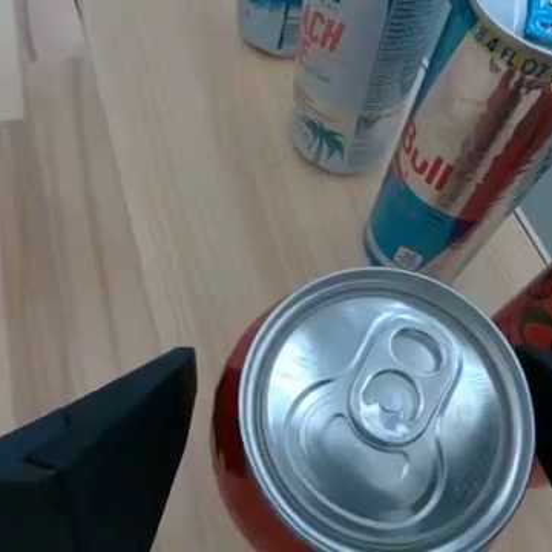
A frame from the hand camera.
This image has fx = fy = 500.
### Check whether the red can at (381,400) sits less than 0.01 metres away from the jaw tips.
No

